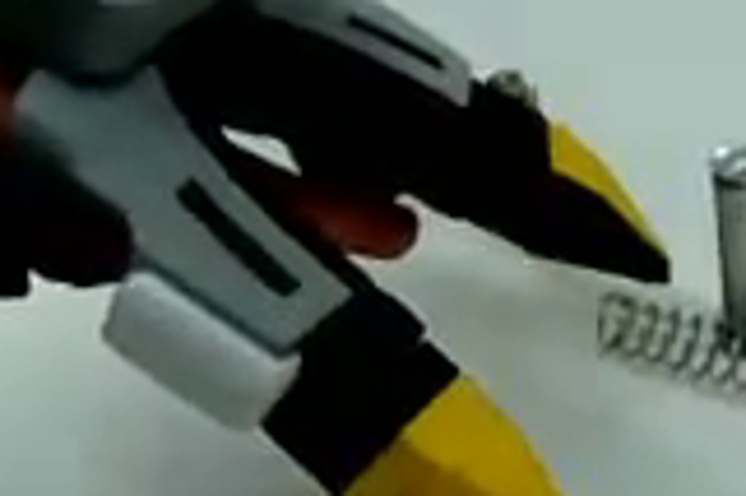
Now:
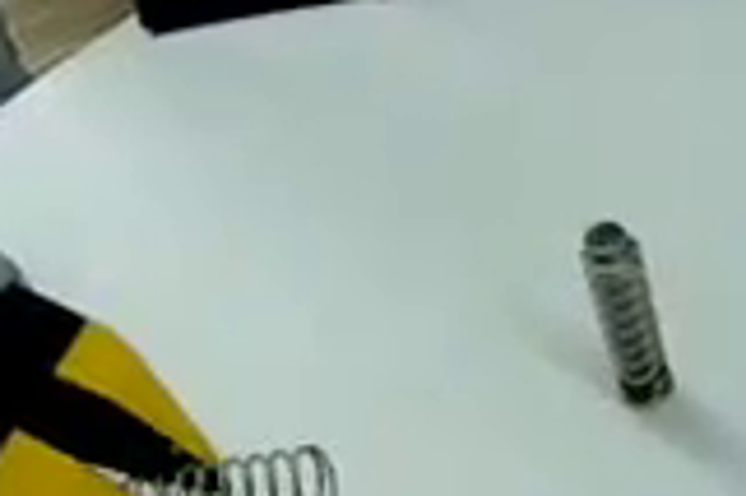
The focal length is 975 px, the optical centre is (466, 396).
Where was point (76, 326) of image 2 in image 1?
moved
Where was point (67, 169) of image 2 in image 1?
out of view
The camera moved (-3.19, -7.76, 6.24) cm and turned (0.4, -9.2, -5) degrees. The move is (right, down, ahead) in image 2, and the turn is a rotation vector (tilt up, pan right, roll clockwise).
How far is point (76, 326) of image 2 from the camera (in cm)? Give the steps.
In image 1: it moved, so can't triangulate
Estimated depth ~ 21.2 cm
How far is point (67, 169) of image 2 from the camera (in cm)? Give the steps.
In image 1: out of view, so can't triangulate
Estimated depth ~ 50.9 cm
